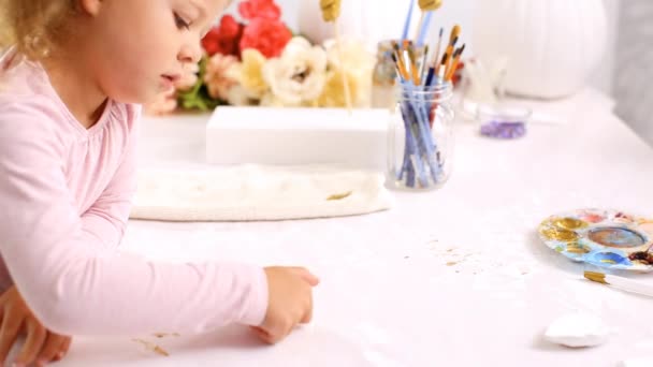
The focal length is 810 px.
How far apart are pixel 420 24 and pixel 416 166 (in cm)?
21

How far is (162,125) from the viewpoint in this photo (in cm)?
126

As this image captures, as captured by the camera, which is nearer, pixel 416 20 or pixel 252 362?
pixel 252 362

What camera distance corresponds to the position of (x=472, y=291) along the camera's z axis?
0.72 m

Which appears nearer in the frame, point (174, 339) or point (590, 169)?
point (174, 339)

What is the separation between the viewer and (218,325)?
0.61m

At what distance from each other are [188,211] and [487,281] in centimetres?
34

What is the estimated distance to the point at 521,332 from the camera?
0.65 metres

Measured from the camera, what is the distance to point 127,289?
58 centimetres

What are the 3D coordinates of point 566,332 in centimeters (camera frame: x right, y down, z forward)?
(19, 12, 63)

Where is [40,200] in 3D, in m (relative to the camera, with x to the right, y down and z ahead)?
(-0.20, 0.01, 0.57)

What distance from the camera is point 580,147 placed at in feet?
3.76

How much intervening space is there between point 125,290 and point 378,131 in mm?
545

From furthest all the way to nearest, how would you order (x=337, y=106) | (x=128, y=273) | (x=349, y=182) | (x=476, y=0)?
(x=476, y=0)
(x=337, y=106)
(x=349, y=182)
(x=128, y=273)

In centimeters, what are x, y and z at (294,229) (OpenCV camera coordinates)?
(-3, 5, 87)

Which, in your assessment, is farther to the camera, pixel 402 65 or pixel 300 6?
pixel 300 6

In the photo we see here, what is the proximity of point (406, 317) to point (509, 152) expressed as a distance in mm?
523

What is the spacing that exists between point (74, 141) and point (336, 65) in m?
0.62

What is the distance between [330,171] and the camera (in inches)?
40.8

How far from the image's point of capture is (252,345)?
63cm

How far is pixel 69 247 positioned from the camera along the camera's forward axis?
0.57 meters

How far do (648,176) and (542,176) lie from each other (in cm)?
13

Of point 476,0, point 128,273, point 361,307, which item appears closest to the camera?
point 128,273
